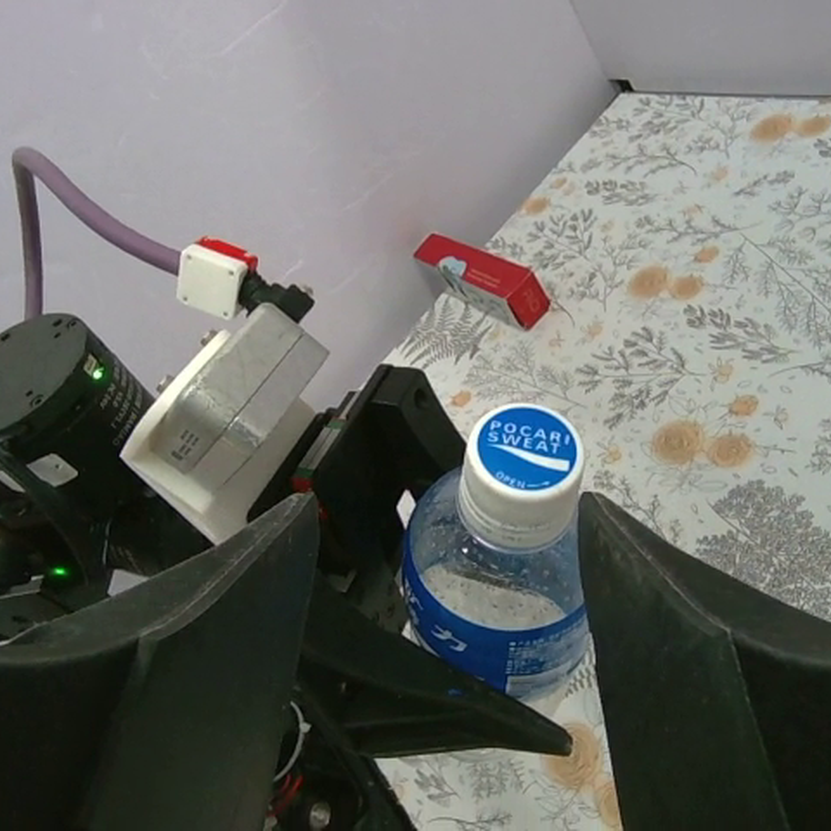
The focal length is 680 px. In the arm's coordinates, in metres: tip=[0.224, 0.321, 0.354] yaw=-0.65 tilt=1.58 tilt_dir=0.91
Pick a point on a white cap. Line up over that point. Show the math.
White cap: pixel (523, 466)
Where the gripper would land: (787, 803)
Error right in the picture: about 0.012 m (as if seen from straight overhead; perspective puts the point's pixel left of the landing spot)
Error up in the picture: about 0.017 m
Picture right, in the arm's axes = (cos(yaw), sin(yaw)) = (cos(-0.65), sin(-0.65)) = (0.796, -0.605)
Picture up, in the arm's axes = (-sin(yaw), cos(yaw)) = (0.605, 0.796)
Move = error right * picture right + error up * picture up = 0.012 * (0.796, -0.605) + 0.017 * (0.605, 0.796) = (0.020, 0.006) m
Goal = tip + move = (0.224, 0.321) + (0.020, 0.006) = (0.244, 0.327) m
Length of the move = sqrt(0.020^2 + 0.006^2) = 0.021 m
Lined up already (within 0.02 m)? 0.021 >= 0.02, so no
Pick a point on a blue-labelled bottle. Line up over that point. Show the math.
Blue-labelled bottle: pixel (492, 541)
Where the gripper would land: (787, 803)
Error right in the picture: about -0.005 m
Error up in the picture: about 0.010 m
Picture right, in the arm's axes = (cos(yaw), sin(yaw)) = (cos(-0.65), sin(-0.65)) = (0.796, -0.605)
Picture up, in the arm's axes = (-sin(yaw), cos(yaw)) = (0.605, 0.796)
Move = error right * picture right + error up * picture up = -0.005 * (0.796, -0.605) + 0.010 * (0.605, 0.796) = (0.002, 0.011) m
Goal = tip + move = (0.224, 0.321) + (0.002, 0.011) = (0.226, 0.332) m
Length of the move = sqrt(0.002^2 + 0.011^2) = 0.011 m
Lined up already (within 0.02 m)? 0.011 < 0.02, so yes
